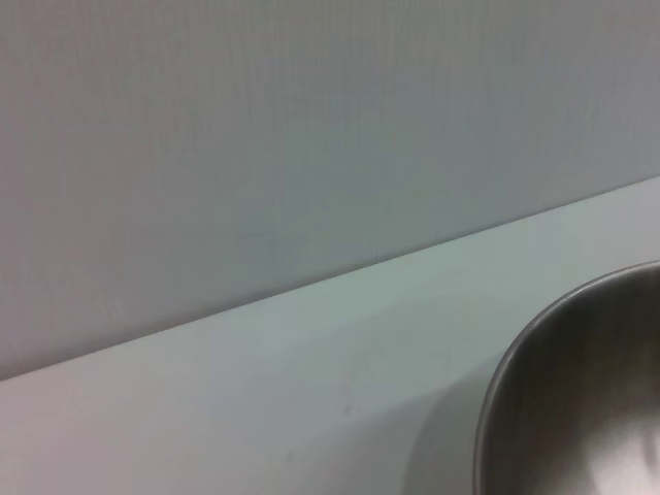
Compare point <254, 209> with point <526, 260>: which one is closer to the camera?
point <254, 209>
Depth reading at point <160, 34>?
27 centimeters
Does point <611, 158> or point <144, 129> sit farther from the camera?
point <611, 158>
